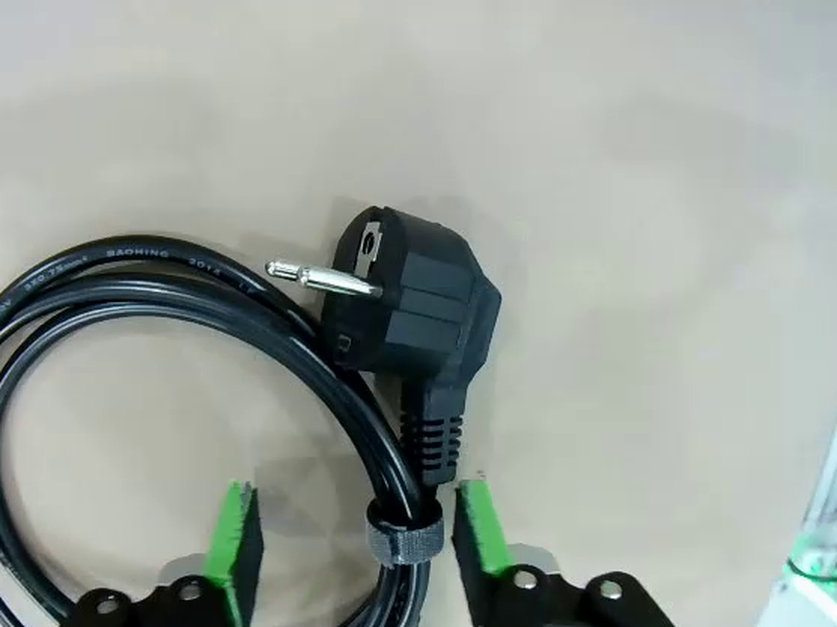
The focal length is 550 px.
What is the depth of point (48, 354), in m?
0.141
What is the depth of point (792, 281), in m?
0.150
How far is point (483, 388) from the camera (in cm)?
15.4
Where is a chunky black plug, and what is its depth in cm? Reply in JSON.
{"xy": [411, 304], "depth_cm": 11.3}
